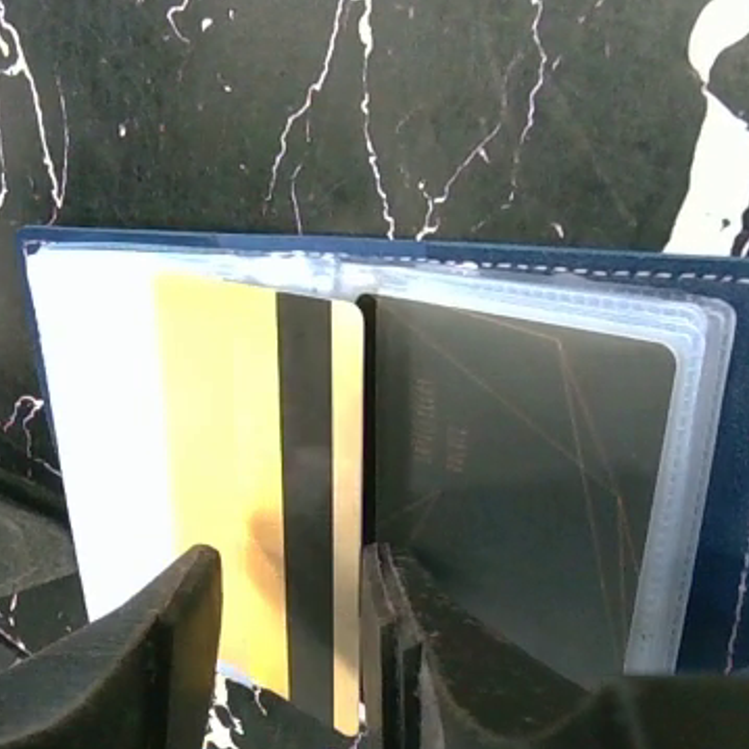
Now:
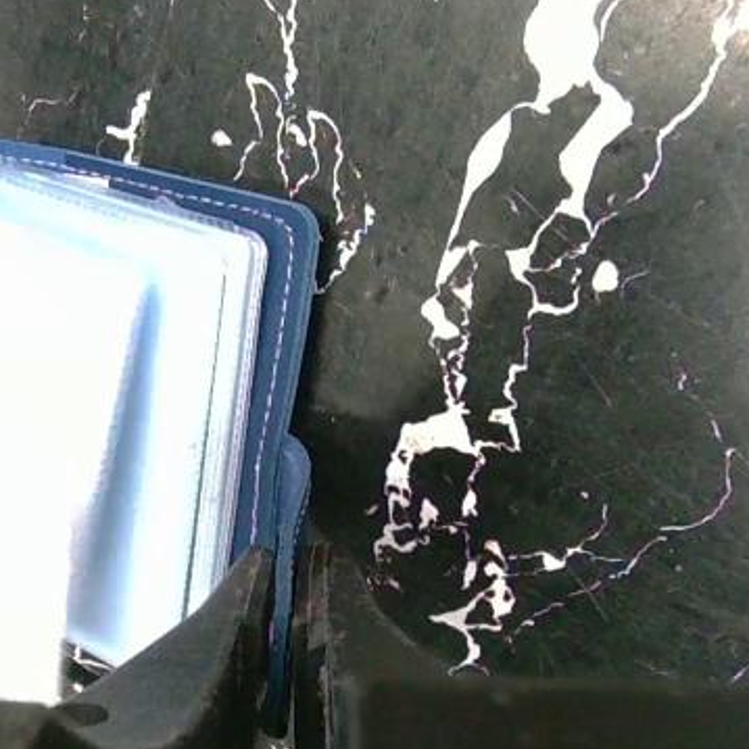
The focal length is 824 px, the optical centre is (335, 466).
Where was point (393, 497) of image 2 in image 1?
hidden
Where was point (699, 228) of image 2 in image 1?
out of view
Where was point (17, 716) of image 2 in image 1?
on the gripper
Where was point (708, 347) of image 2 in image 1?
out of view
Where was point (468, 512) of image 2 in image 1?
hidden
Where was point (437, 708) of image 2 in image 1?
on the gripper
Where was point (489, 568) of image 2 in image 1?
out of view
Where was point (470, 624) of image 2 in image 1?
out of view
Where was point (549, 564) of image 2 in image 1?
out of view
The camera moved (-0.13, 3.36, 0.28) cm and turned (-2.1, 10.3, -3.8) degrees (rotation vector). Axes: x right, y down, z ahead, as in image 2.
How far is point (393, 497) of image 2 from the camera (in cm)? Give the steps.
In image 1: hidden, so can't triangulate
Estimated depth ≈ 15.9 cm
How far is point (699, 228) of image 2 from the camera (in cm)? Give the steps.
In image 1: out of view, so can't triangulate
Estimated depth ≈ 12.2 cm
